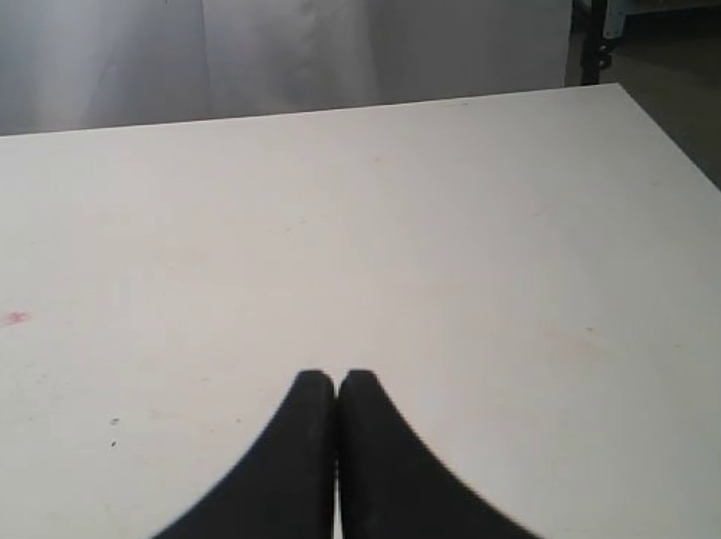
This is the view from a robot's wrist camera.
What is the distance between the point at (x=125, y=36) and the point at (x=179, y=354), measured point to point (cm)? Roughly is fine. About 53 cm.
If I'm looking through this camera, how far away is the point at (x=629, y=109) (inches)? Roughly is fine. About 25 in.
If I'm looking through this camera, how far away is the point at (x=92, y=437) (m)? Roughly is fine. About 0.35 m.
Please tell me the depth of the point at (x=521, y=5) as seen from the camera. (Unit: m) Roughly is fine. About 0.84 m.
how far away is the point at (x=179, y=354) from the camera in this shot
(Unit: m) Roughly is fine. About 0.40 m.
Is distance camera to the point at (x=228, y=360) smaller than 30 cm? Nope.
